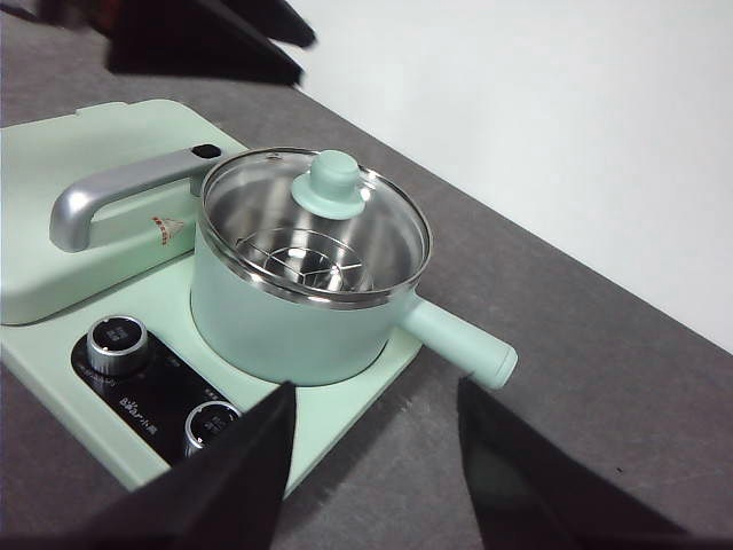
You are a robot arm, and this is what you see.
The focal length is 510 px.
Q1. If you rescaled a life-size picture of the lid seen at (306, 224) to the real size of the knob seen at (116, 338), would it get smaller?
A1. yes

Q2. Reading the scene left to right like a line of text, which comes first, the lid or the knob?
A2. the knob

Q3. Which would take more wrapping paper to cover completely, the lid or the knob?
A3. the lid

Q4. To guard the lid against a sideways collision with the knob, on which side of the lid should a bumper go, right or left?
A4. left

